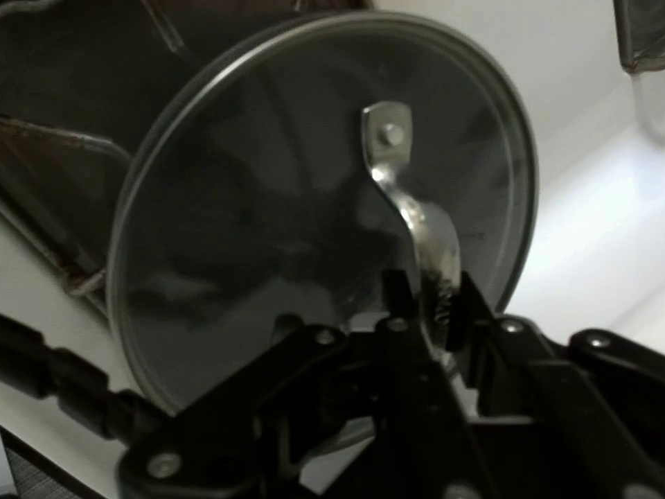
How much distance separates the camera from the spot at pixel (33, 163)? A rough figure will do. 24 centimeters
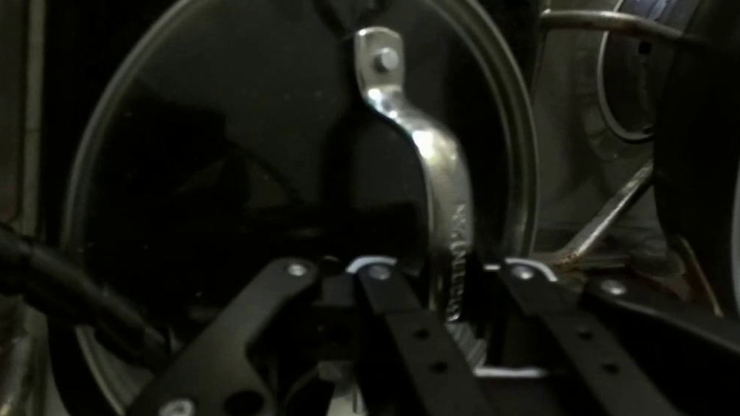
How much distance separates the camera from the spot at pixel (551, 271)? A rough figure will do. 14 centimeters
